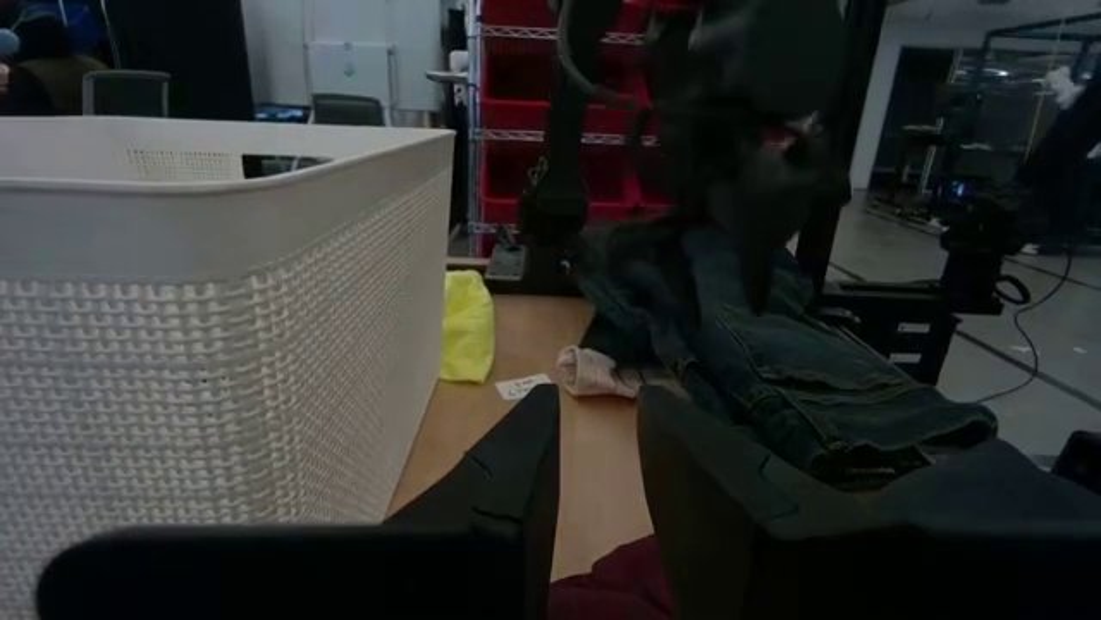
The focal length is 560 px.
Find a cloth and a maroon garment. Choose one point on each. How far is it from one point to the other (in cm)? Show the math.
Cloth: pixel (468, 302), depth ≈ 57.0 cm
Maroon garment: pixel (621, 593), depth ≈ 27.8 cm
Difference across the image ≈ 19.5 cm
Depth difference = 57.0 - 27.8 = 29.2 cm
Total distance = √(difference across the image² + depth difference²) = √(19.5² + 29.2²) = 35.1 cm
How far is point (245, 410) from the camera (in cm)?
18.0
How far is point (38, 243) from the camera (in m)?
0.153
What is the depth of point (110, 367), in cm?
16.9
